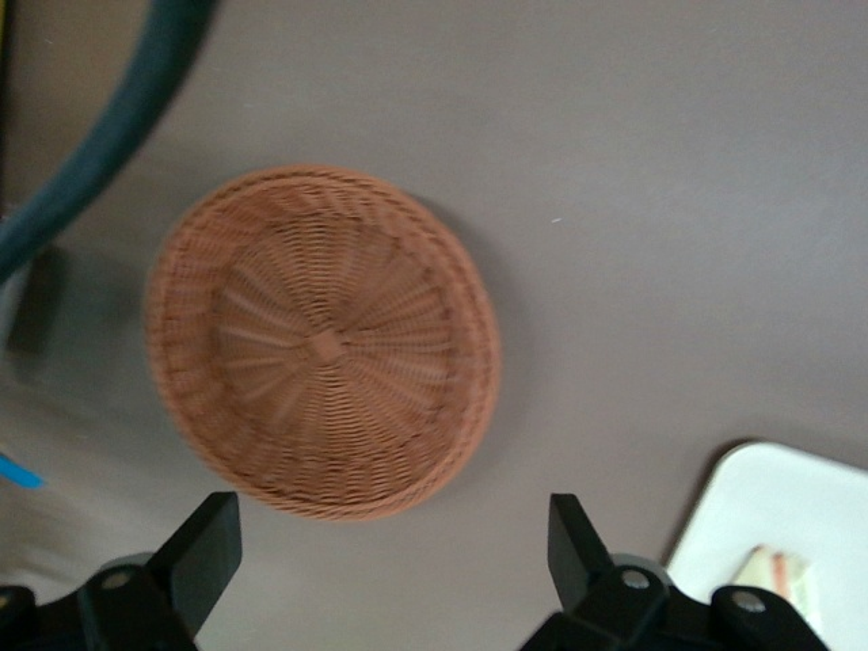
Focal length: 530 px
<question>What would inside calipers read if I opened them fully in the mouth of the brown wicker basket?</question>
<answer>10.8 in</answer>
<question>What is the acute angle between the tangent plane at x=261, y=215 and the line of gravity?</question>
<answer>32°</answer>
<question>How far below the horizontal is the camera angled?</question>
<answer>73°</answer>
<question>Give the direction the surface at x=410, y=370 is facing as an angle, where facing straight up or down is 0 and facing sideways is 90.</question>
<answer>2°</answer>
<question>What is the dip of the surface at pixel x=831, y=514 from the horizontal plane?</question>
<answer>1°</answer>
